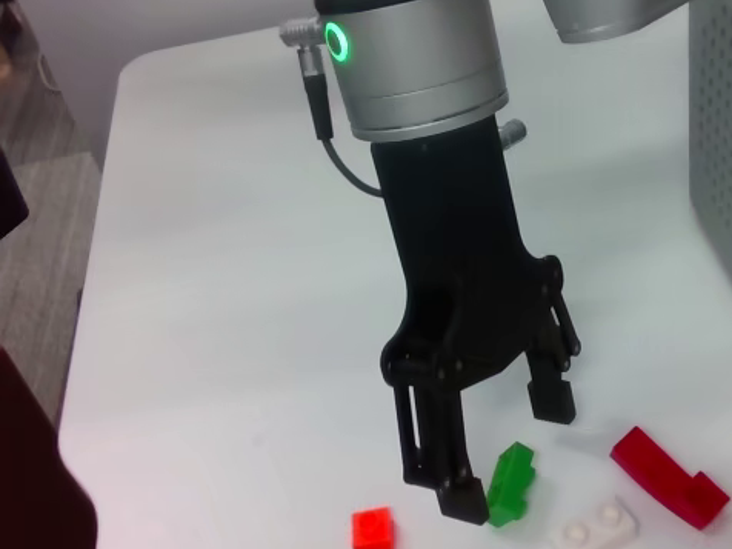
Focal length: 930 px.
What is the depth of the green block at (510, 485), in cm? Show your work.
Actual size: about 3.4 cm
Edge pixels: (501, 526), (521, 444)
Apparent size = sqrt((521 - 501)^2 + (526 - 444)^2) = 84 px
Depth = focal length * actual size / apparent size = 930 * 3.4 / 84 = 37.6 cm
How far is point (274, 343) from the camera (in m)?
0.47
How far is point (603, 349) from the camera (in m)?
0.45
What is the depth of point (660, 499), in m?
0.38
